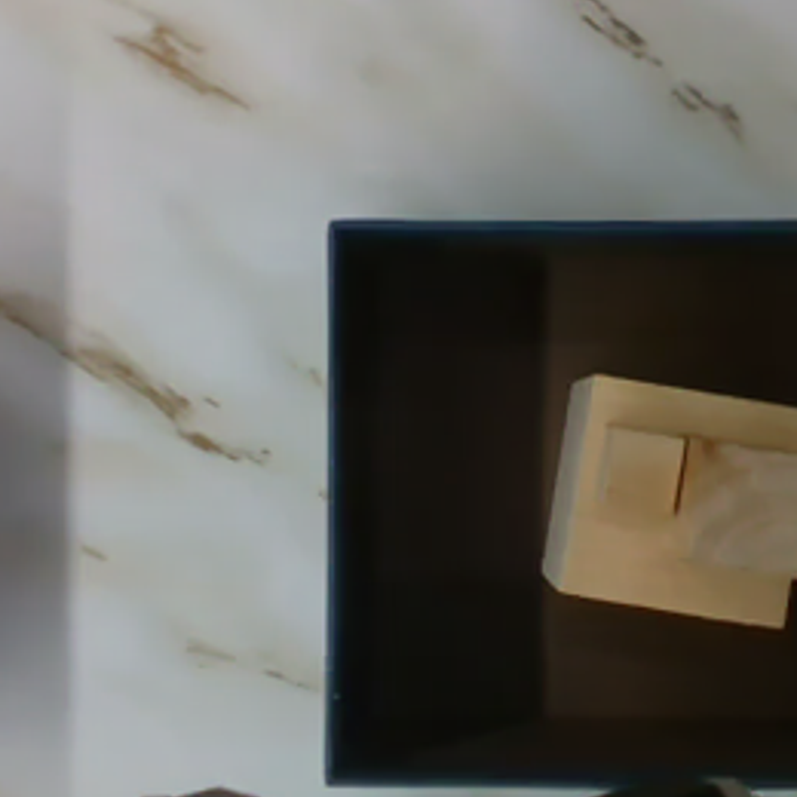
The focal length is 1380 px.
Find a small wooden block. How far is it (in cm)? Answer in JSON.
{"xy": [746, 485], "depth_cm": 33.8}
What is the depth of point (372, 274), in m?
0.411
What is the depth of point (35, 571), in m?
0.422
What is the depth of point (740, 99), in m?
0.427
